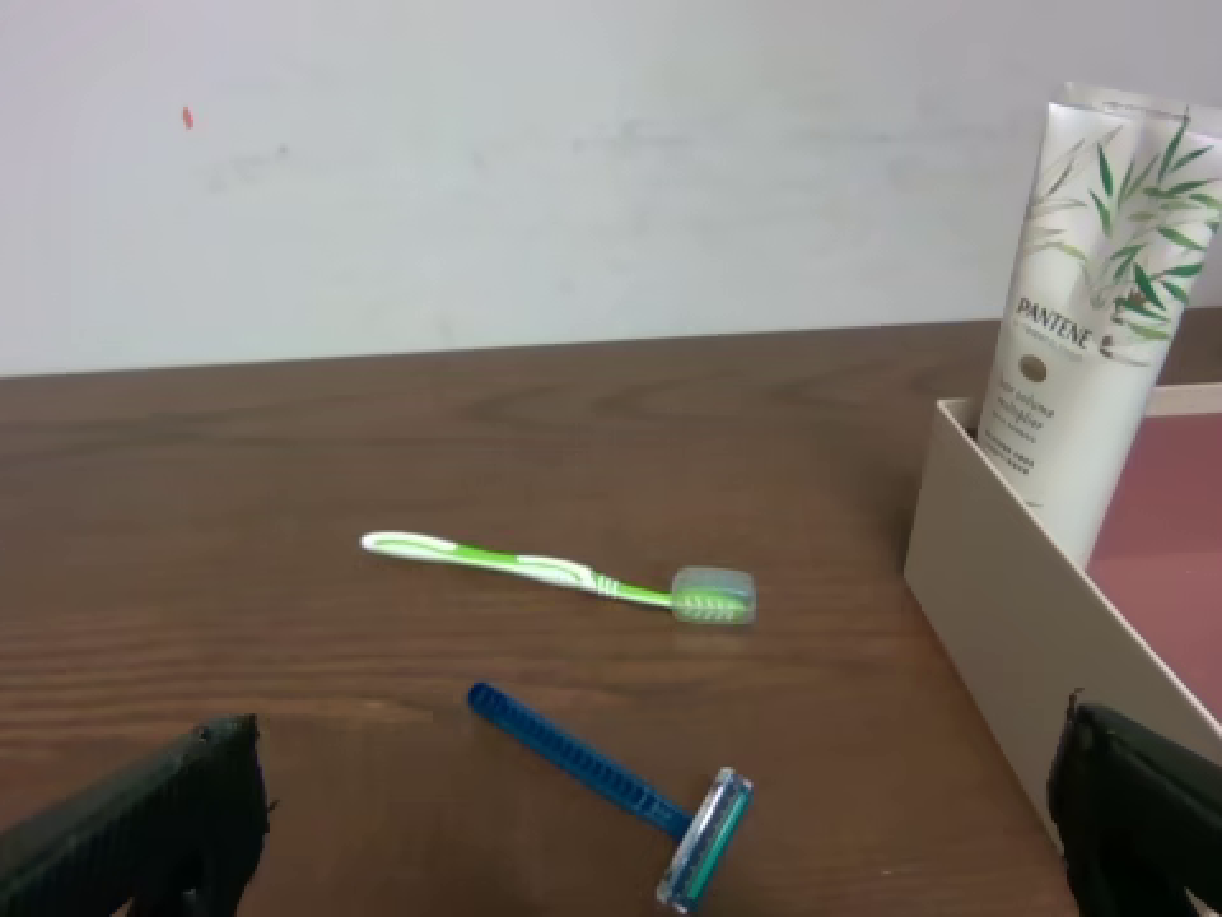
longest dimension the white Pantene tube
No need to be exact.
0.13 metres.
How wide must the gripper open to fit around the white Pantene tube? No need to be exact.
0.05 metres.
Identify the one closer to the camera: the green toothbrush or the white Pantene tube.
The white Pantene tube.
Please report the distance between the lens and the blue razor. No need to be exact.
0.26 metres.
